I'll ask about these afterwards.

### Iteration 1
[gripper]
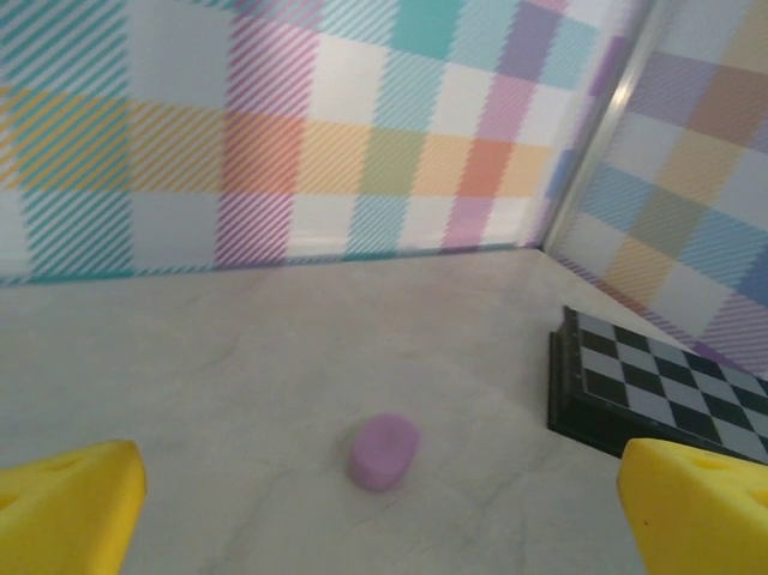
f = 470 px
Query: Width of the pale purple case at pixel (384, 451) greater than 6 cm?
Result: No
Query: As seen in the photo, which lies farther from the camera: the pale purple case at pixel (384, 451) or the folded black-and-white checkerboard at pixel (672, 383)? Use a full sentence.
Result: Looking at the pale purple case at pixel (384, 451) and the folded black-and-white checkerboard at pixel (672, 383), the one further back is the folded black-and-white checkerboard.

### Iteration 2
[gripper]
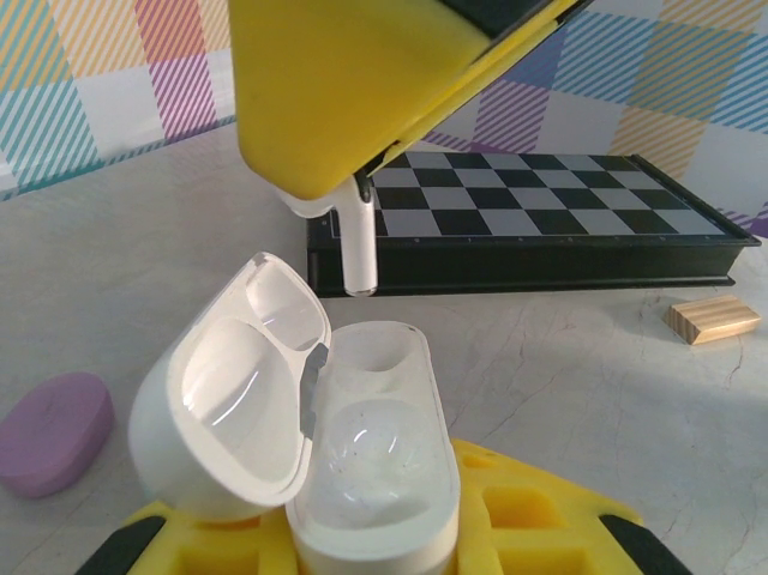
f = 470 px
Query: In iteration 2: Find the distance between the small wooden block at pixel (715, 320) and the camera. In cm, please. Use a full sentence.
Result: From the lens, the small wooden block at pixel (715, 320) is about 33.4 cm away.
